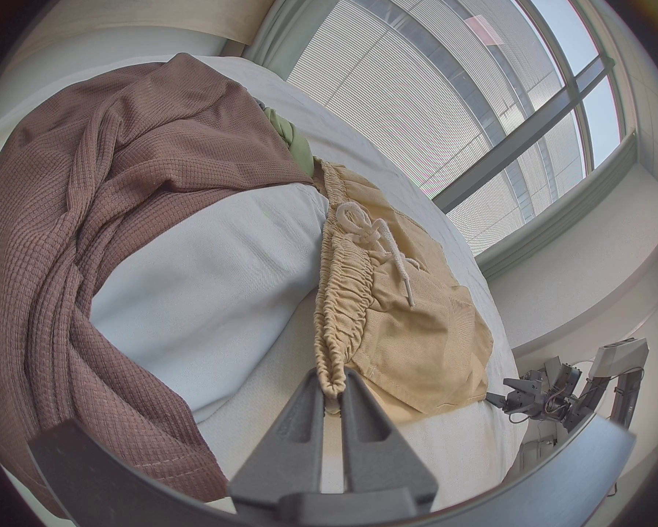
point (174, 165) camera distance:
7.6 centimeters
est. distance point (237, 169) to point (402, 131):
128.2 centimeters
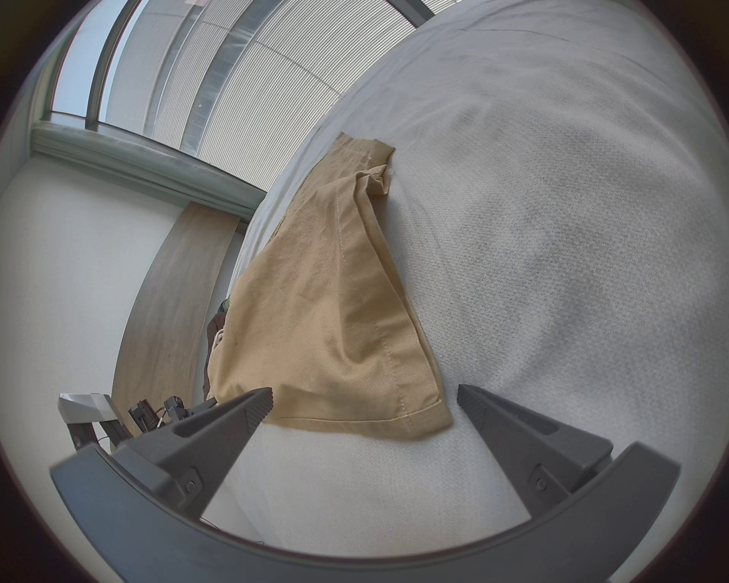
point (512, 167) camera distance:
7.6 centimeters
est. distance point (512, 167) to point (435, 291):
7.9 centimeters
